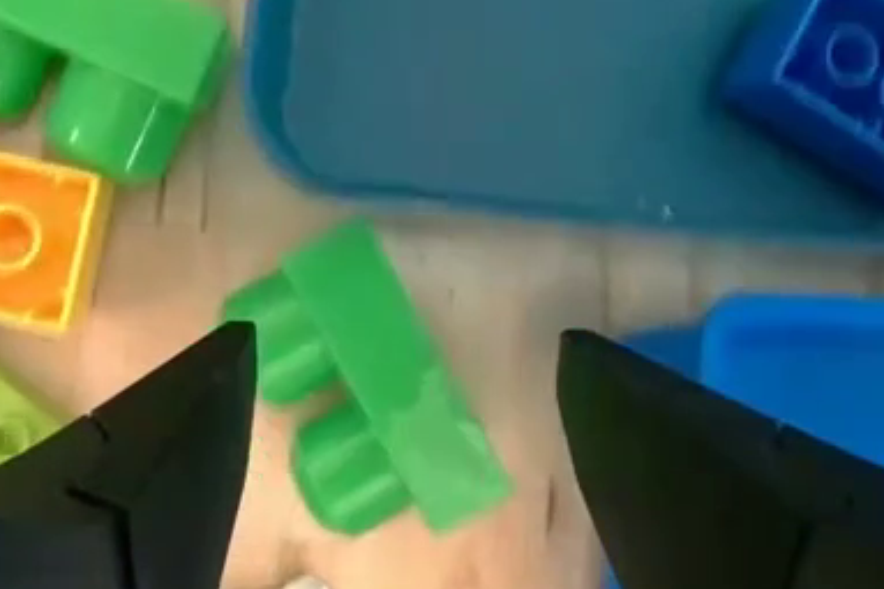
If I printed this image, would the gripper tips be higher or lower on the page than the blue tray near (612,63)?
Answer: lower
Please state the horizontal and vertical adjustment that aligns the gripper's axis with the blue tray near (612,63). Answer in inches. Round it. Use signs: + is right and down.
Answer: (2, -1)
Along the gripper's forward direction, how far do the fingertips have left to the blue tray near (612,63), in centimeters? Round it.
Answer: 9
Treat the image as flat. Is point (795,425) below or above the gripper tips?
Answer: below
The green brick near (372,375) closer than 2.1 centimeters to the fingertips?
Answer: no
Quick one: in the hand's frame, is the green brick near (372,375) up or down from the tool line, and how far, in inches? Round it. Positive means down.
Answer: 1
